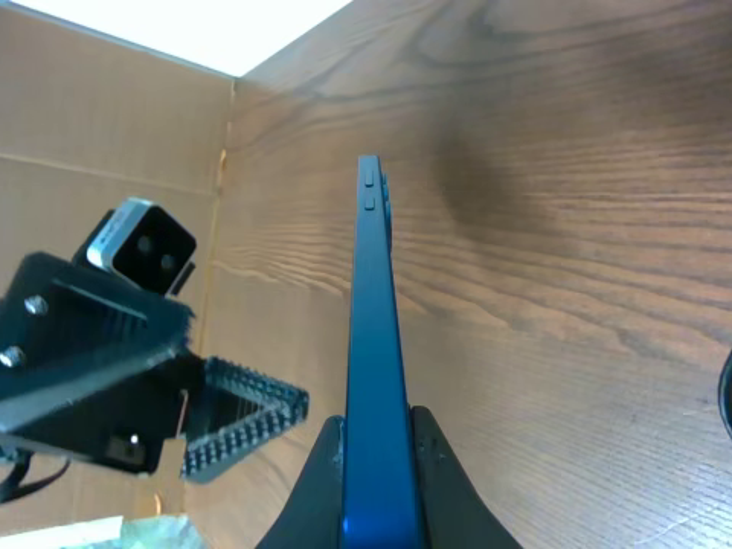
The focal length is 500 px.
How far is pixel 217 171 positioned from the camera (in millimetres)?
894

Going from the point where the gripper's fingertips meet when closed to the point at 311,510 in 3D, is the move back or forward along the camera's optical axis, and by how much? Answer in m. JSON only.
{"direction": "back", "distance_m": 0.032}

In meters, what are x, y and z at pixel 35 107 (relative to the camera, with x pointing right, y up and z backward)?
(-0.493, 0.249, -0.727)

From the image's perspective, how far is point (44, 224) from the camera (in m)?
0.753

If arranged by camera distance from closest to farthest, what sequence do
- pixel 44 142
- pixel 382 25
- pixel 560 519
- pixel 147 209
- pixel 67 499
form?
pixel 147 209, pixel 560 519, pixel 382 25, pixel 44 142, pixel 67 499

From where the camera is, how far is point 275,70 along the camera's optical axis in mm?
748

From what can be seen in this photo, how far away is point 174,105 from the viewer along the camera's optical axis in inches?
33.07

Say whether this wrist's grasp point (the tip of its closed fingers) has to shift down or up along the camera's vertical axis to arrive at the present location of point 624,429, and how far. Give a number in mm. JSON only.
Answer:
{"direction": "down", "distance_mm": 55}

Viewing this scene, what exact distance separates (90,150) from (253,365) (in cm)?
43.4

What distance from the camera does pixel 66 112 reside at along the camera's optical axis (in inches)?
29.54

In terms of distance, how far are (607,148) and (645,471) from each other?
191mm

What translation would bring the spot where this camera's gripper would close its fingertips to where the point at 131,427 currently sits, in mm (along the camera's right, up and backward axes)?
(-118, -43, -154)

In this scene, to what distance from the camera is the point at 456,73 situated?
0.427 metres

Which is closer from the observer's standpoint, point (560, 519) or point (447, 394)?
point (560, 519)

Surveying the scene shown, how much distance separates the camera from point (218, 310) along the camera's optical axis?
0.841m

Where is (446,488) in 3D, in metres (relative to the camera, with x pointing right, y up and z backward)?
(0.011, -0.030, -0.069)

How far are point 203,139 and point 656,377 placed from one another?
80.7 cm

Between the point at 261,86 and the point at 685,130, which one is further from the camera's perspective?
the point at 261,86

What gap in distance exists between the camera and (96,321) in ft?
0.591

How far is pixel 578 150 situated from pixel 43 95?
0.767 metres

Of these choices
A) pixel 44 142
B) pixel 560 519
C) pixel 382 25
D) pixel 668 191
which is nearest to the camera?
pixel 668 191

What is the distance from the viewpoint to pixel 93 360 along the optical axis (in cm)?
17.0

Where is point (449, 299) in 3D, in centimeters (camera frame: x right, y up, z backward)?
(6.8, -2.1, -40.7)

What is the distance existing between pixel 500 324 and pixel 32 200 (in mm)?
726

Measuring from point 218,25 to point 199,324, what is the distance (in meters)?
0.492

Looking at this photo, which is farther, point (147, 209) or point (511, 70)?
point (511, 70)

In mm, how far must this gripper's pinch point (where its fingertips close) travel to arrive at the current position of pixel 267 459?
594
